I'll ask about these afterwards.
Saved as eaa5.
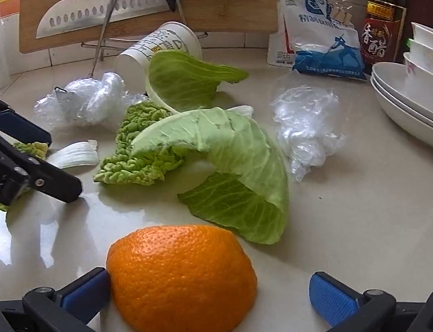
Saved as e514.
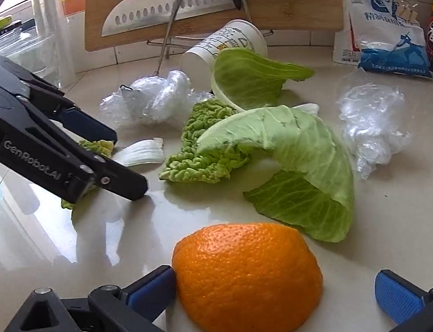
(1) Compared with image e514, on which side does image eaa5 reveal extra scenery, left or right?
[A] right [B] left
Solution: A
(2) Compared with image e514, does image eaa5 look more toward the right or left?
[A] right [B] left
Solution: A
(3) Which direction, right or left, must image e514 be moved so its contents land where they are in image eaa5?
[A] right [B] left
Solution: B
